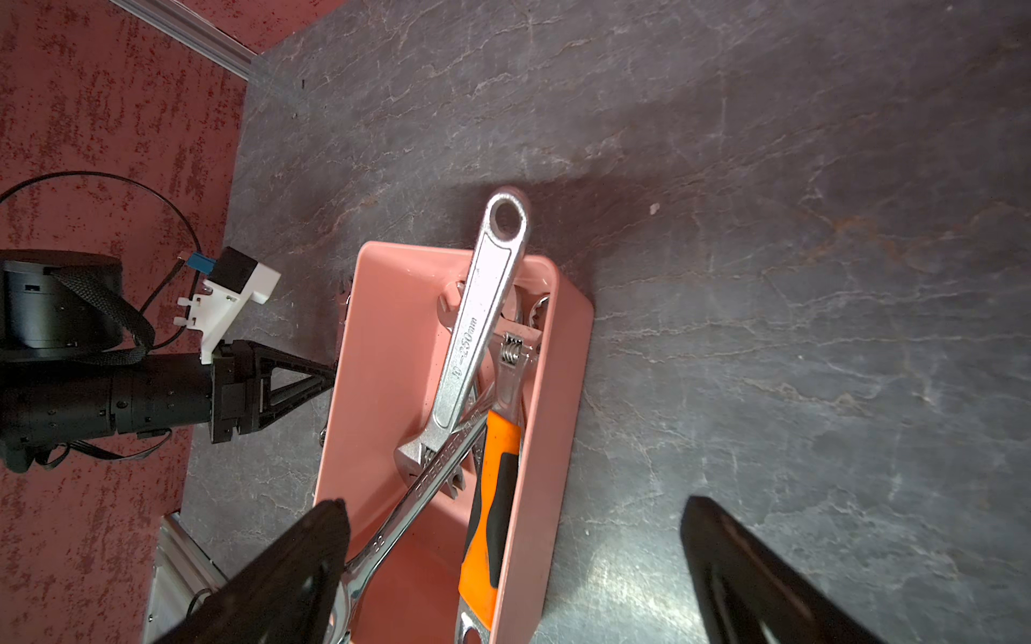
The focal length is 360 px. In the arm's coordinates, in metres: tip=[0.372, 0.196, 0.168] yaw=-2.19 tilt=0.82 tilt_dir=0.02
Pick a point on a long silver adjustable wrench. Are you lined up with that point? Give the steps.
Long silver adjustable wrench: pixel (475, 345)
Spot straight below the gripper: (646, 442)
Offset right in the picture ≈ -0.079 m
Offset up in the picture ≈ 0.053 m
Picture right, in the arm's axes = (cos(yaw), sin(yaw)) = (cos(-2.19), sin(-2.19)) = (-0.580, -0.814)
Picture up, in the arm's axes = (-sin(yaw), cos(yaw)) = (0.814, -0.580)
Move = offset right * picture right + offset up * picture up = -0.079 * (-0.580, -0.814) + 0.053 * (0.814, -0.580) = (0.089, 0.034) m
New position = tip + move = (0.372, 0.196) + (0.089, 0.034) = (0.461, 0.230) m
Distance to move = sqrt(0.089^2 + 0.034^2) = 0.095 m
Lined up (within 0.02 m)? 0.095 >= 0.02, so no
